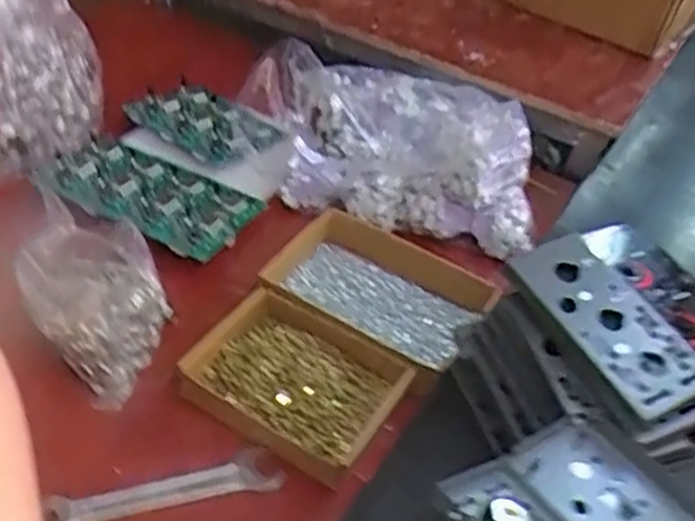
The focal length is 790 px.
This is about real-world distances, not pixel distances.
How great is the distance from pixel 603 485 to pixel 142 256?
0.426 meters

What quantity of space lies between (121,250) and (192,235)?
0.434ft

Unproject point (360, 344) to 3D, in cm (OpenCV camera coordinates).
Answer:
(1.2, 7.8, 73.7)

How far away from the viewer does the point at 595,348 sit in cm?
55.7

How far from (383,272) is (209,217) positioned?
199 millimetres

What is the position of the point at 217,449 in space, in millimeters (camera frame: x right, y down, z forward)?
(-111, 160, 672)

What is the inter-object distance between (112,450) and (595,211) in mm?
556

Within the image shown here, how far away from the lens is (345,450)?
686mm

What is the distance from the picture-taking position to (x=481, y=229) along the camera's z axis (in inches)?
35.51

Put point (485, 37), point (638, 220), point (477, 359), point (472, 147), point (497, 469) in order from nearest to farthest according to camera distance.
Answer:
point (497, 469), point (477, 359), point (472, 147), point (638, 220), point (485, 37)

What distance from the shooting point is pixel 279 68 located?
0.882m

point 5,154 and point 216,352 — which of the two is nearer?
point 216,352

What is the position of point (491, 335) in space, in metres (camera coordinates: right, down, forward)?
(0.116, 0.061, 0.641)

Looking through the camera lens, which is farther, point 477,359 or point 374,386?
point 374,386

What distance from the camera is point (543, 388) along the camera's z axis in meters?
0.589

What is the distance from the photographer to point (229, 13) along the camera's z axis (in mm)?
1188

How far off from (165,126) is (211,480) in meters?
0.494

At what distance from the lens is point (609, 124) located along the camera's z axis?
926mm

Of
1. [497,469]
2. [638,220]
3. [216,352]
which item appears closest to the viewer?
[497,469]

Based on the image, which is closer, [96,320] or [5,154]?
[96,320]

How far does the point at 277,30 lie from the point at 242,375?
596 mm

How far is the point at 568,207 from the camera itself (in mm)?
949

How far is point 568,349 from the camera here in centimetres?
56.5
